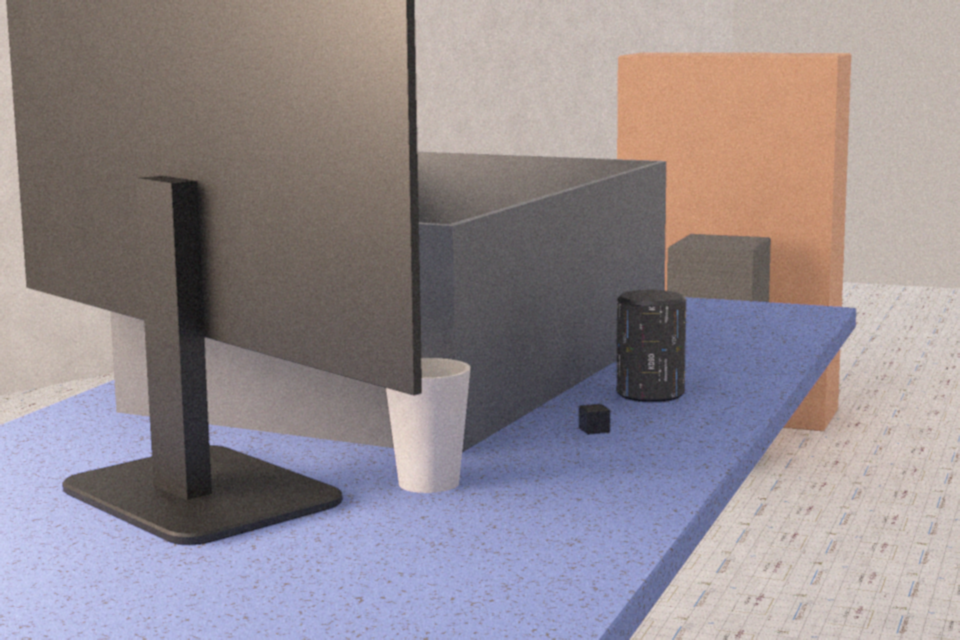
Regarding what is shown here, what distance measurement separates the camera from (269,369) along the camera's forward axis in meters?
1.562

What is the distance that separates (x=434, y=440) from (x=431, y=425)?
14 mm

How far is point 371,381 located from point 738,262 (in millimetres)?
2494

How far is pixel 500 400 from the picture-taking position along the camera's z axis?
1.570m

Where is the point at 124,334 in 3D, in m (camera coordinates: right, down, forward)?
(-0.369, 0.015, 1.633)

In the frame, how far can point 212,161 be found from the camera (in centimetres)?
127.8

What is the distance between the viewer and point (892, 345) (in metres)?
4.968

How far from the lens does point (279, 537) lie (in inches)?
50.03

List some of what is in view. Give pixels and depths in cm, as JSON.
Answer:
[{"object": "cube", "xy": [594, 419], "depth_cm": 155.2}, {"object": "monitor", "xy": [223, 216], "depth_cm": 127.8}]

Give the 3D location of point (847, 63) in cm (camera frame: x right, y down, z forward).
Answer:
(92.8, -64.7, 396.8)

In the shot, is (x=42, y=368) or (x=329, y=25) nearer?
(x=329, y=25)

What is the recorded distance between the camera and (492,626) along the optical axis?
1.088 m

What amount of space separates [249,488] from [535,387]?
391mm

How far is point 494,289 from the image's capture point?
153.6cm

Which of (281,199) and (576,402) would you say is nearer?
(281,199)

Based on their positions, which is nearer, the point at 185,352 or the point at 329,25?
the point at 329,25

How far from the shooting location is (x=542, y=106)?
19.372 feet

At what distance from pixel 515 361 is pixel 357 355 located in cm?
44.4
